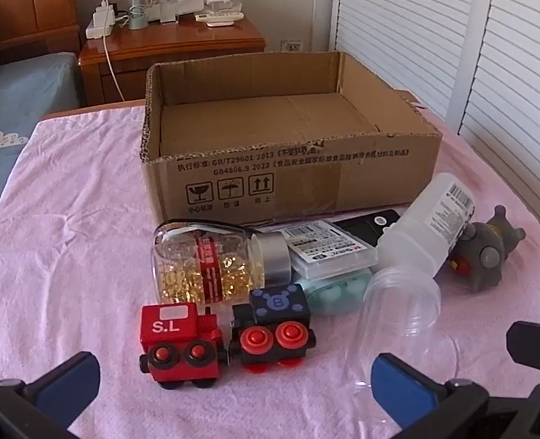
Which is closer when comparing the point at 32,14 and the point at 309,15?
the point at 32,14

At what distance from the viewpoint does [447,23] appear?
2.505 feet

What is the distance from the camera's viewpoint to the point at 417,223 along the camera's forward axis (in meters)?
0.262

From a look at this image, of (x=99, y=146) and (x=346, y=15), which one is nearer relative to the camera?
(x=99, y=146)

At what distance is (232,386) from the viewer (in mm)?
239

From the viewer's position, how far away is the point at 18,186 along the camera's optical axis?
1.279ft

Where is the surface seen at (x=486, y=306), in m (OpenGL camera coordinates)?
(0.173, -0.065, -0.292)

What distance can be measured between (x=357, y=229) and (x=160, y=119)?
0.259m

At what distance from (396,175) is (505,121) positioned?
43.0 cm

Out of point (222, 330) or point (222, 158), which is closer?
point (222, 330)

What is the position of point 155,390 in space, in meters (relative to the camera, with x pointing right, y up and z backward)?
(-0.070, -0.105, -0.234)

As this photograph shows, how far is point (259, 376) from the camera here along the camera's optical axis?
0.245 m

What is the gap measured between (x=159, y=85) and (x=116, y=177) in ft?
0.489

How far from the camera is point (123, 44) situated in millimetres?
948

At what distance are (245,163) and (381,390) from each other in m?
0.214

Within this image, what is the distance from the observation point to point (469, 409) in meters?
0.078

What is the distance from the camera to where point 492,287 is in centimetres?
30.9

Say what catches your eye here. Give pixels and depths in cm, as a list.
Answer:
- red toy engine (180, 343): 23.3 cm
